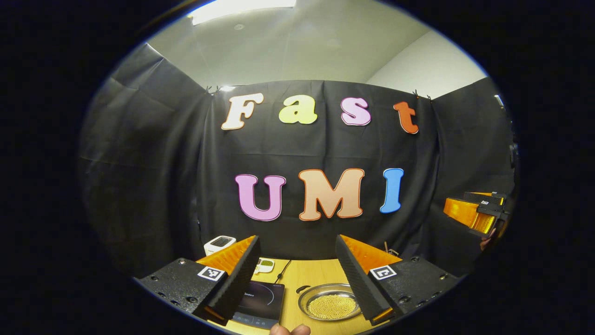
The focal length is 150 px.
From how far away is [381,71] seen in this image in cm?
175.2

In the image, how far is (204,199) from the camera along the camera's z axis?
806 mm

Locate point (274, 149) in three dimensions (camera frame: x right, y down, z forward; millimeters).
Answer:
(-127, -132, 819)

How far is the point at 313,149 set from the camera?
795mm

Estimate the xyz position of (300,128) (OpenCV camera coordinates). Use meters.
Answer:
(0.020, -0.277, 0.837)

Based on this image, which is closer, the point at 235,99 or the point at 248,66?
the point at 235,99

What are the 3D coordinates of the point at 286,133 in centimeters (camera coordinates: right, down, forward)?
(-6.6, -24.1, 83.9)

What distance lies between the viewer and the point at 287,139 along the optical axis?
82.6cm

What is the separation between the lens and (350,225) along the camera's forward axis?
0.740 meters

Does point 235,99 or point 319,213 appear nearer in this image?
point 319,213

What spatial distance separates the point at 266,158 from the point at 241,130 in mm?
295

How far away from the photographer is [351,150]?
0.779m

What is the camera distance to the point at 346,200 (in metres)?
0.742

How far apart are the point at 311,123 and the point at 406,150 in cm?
63.8

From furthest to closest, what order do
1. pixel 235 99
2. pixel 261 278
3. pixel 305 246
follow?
pixel 235 99
pixel 305 246
pixel 261 278

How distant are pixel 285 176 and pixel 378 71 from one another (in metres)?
2.763

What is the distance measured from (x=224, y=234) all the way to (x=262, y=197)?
402mm

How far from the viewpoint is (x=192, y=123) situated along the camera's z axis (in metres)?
0.828

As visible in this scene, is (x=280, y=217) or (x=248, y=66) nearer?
(x=280, y=217)

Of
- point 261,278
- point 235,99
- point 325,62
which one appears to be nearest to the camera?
point 261,278

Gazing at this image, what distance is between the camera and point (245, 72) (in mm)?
2031

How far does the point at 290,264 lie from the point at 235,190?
58.8 cm

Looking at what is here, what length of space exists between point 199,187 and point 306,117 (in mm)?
860
